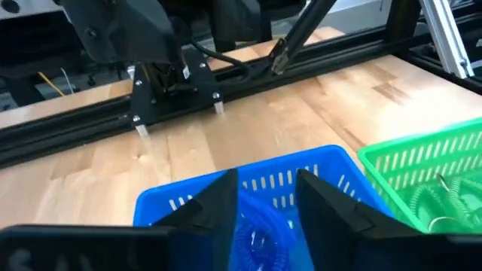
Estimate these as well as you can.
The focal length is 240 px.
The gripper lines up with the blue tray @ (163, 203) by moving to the left.
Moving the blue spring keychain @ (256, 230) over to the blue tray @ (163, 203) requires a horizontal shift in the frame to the left.
